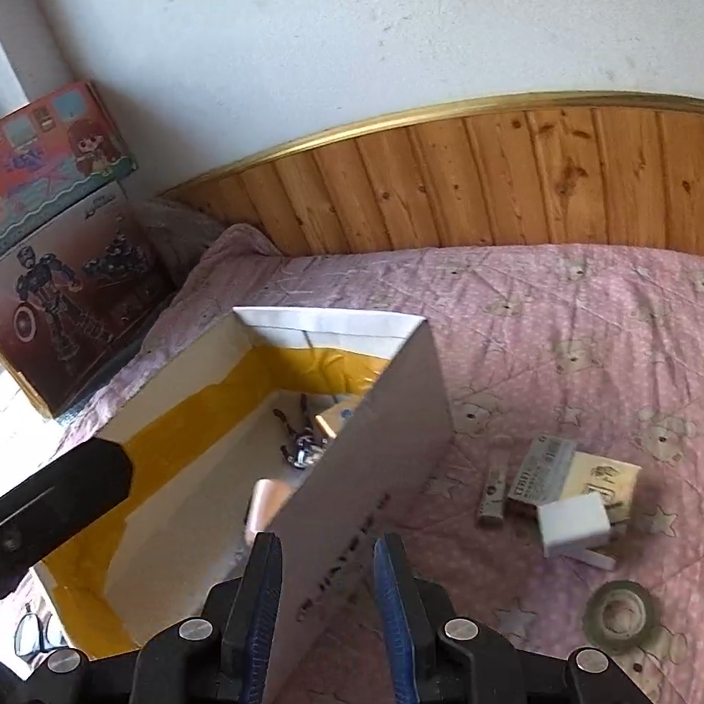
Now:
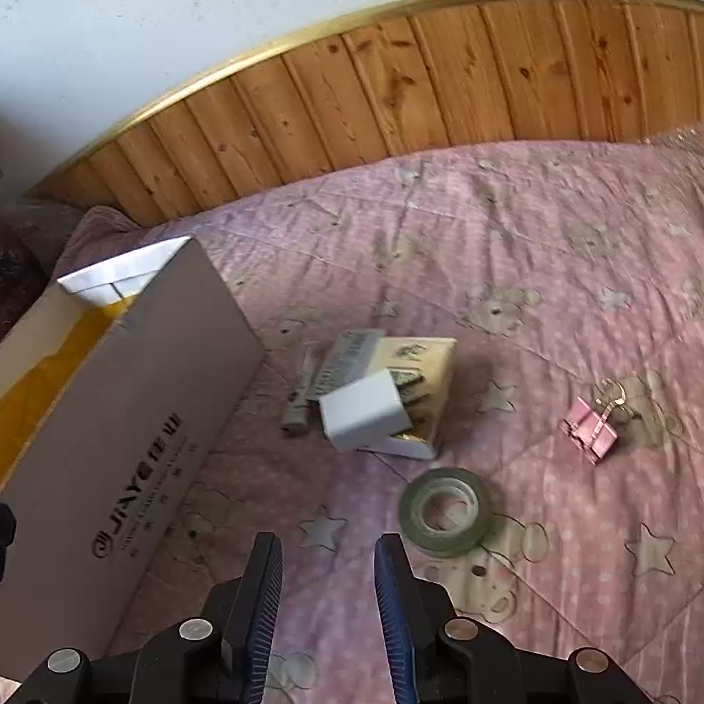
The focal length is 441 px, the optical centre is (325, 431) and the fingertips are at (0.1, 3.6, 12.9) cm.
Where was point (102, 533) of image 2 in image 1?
[308, 599]
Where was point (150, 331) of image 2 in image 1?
[387, 412]
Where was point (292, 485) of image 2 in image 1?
[486, 574]
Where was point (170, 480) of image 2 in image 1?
[367, 551]
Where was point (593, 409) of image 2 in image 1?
out of view
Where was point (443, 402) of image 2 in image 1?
[627, 523]
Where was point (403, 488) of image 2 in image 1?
[587, 592]
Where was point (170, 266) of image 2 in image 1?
[407, 348]
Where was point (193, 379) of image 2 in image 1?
[406, 459]
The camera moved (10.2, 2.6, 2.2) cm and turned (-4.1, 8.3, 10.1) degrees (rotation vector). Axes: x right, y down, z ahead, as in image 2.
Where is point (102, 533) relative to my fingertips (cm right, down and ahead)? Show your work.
Same point in image 1: (308, 599)
Lens distortion: too large to triangulate
Depth ≈ 23.3 cm
Right of the camera ≈ -13.2 cm
Down from the camera ≈ 6.0 cm
From the fingertips = (right, down, depth) − fingertips = (-13.2, 6.0, 23.3) − (0.1, 3.6, 12.9) = (-13.3, 2.4, 10.4) cm
Would the fingertips close on that exact spot? no
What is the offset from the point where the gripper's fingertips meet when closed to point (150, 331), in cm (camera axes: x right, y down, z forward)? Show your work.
Same point in image 1: (387, 412)
Lens distortion: too large to triangulate
Depth ≈ 25.0 cm
Right of the camera ≈ -10.7 cm
Down from the camera ≈ -6.1 cm
From the fingertips = (right, down, depth) − fingertips = (-10.7, -6.1, 25.0) − (0.1, 3.6, 12.9) = (-10.8, -9.7, 12.1) cm
Would the fingertips close on that exact spot? no
